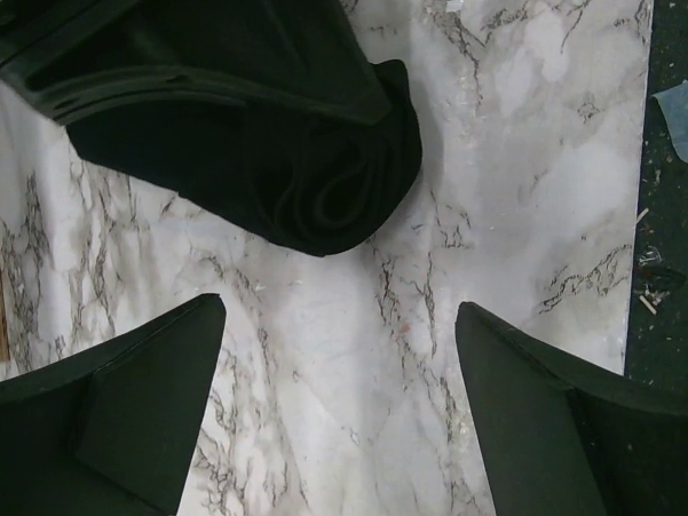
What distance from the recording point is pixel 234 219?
0.243 metres

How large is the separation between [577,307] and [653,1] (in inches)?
4.57

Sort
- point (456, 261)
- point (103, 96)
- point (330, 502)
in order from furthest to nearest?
1. point (330, 502)
2. point (456, 261)
3. point (103, 96)

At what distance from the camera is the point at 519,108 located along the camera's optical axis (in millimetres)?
182

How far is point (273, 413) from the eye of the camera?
9.80 inches

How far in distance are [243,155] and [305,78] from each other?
3.7cm

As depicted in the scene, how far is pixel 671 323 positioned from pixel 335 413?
157 mm

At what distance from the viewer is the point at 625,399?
6.8cm

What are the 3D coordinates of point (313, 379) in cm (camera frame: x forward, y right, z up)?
(23.6, -1.6, -6.4)

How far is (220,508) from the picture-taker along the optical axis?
0.894 feet

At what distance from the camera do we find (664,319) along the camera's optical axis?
0.180 meters

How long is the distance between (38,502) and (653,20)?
22.9 centimetres

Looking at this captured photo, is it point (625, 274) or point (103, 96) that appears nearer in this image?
point (103, 96)

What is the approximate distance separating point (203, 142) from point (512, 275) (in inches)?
6.47

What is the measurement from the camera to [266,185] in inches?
6.80

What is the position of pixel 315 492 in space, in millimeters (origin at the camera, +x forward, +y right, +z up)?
(241, -15, -127)

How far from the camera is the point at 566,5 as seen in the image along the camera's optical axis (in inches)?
6.77

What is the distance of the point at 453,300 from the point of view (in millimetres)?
200

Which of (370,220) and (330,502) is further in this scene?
(330,502)

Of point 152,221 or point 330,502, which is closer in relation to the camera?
point 330,502

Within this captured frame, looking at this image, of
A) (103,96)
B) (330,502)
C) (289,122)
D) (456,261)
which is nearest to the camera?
(103,96)

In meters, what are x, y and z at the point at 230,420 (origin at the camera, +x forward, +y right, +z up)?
(0.263, -0.066, -0.095)

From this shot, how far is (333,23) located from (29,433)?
15.3 cm
